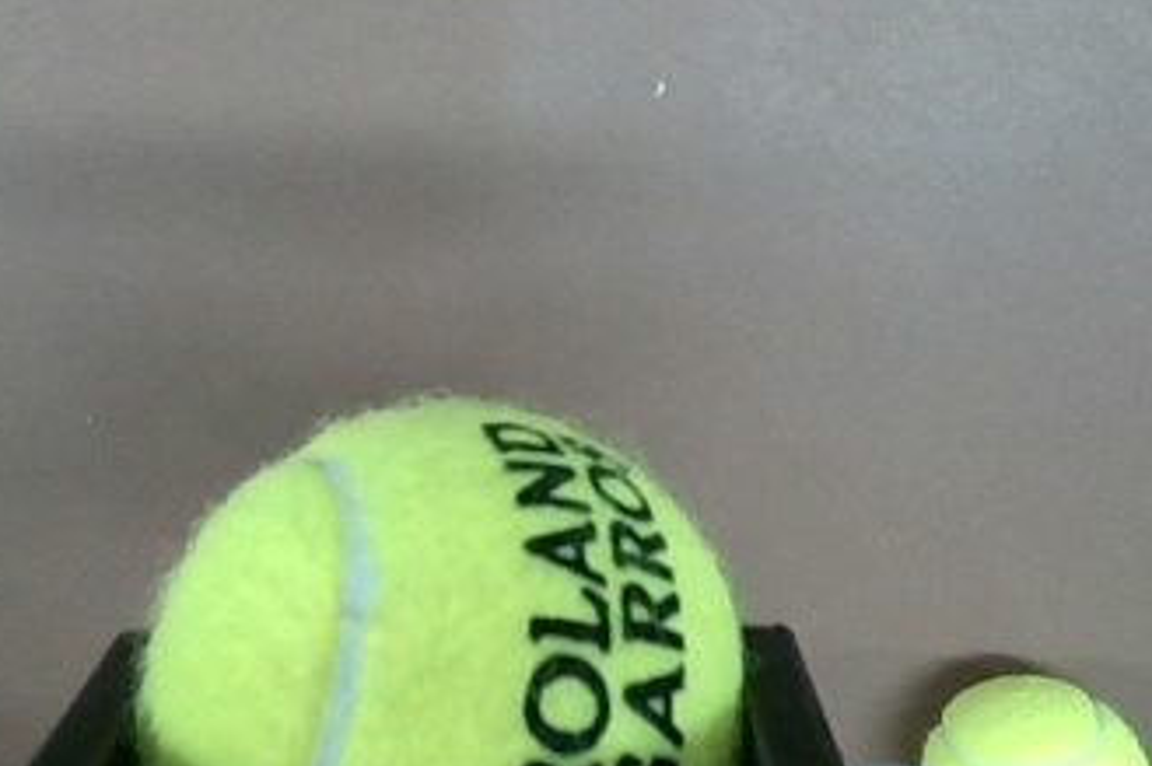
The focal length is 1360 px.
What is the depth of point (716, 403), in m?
0.452
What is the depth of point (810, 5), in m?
0.441
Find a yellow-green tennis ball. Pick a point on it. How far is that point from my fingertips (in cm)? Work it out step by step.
Where the fingertips would meet: pixel (454, 683), depth ≈ 16.4 cm
Yellow-green tennis ball: pixel (439, 683), depth ≈ 11.7 cm
Ahead = object depth − fingertip depth = 11.7 − 16.4 = -4.7 cm
Right of the fingertips ≈ 0.2 cm
Down from the fingertips ≈ -1.7 cm
Total distance = √(ahead² + right² + down²) = √((-4.7)² + 0.2² + (-1.7)²) = 5.0 cm
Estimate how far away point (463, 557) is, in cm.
12.5
